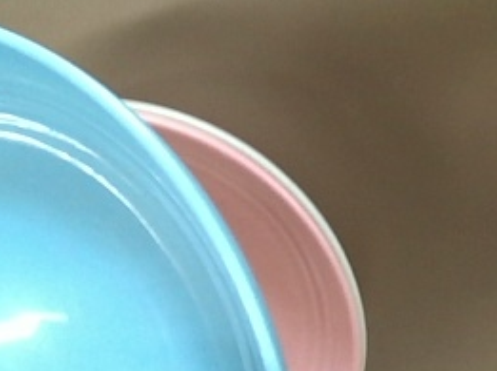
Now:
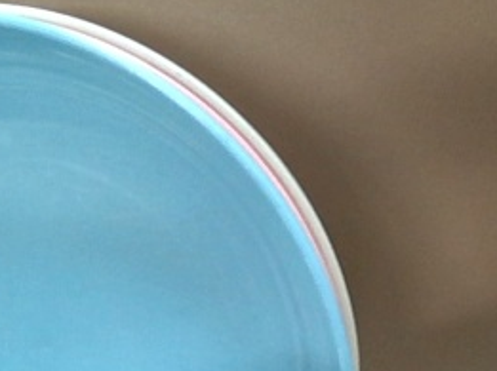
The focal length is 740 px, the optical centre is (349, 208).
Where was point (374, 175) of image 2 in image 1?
[372, 203]
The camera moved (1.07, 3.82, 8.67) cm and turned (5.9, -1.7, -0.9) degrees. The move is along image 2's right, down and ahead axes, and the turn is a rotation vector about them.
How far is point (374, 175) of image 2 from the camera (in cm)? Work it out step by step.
In image 1: (372, 203)
Lens distortion: small
Without the rotation = (372, 203) rotated by (-5.9, 1.7, 0.9) degrees = (394, 280)
Parallax in y = 280 − 175 = 105 px
Pixels from centre = 280 − 208 = 72 px
Depth = (focal length × move down − pixels from centre × move ahead) / parallax = (740 × 3.82 − 72 × 8.67) / 105 = (2826.8 − 624.24) / 105 = 2202.56 / 105 = 21.0 cm
